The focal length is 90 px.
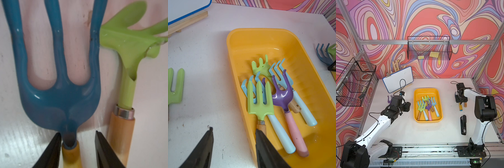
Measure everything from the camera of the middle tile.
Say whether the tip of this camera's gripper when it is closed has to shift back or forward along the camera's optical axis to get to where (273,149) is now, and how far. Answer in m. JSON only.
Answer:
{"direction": "back", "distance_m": 0.021}

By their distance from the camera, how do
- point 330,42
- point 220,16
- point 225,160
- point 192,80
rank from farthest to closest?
point 330,42, point 220,16, point 192,80, point 225,160

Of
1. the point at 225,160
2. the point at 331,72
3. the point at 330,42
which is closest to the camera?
the point at 225,160

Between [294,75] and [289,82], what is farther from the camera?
[294,75]

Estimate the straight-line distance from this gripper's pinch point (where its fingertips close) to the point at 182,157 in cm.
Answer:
17.1

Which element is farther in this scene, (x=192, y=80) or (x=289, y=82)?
(x=289, y=82)

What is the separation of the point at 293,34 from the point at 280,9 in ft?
1.025

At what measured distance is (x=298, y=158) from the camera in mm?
256

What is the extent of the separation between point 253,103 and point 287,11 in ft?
1.753

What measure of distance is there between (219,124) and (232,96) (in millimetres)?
75

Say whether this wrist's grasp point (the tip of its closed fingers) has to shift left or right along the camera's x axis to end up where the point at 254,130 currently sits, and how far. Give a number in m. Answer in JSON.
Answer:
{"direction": "right", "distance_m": 0.022}

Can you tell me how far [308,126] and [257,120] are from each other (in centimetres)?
16.5

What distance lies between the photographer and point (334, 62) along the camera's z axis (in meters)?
0.443

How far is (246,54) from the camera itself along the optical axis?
32.1cm

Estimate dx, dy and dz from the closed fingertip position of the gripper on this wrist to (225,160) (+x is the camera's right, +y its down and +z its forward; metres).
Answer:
(-0.039, 0.109, 0.108)

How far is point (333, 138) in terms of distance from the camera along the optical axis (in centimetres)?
28.9

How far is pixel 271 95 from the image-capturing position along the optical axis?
277 mm

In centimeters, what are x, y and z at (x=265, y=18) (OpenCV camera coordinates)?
(5.7, -28.1, 44.4)

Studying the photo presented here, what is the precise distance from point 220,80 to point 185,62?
109 millimetres

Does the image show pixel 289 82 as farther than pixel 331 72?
No

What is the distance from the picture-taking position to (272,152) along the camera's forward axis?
0.069 meters

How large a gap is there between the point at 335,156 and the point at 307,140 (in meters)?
0.057

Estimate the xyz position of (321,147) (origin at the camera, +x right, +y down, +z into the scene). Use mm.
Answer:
(173, 153, 282)

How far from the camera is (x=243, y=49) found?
1.027 ft

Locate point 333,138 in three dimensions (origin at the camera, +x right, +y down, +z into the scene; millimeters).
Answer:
(202, 131, 289)

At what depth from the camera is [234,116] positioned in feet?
0.786

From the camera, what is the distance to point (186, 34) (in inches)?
10.20
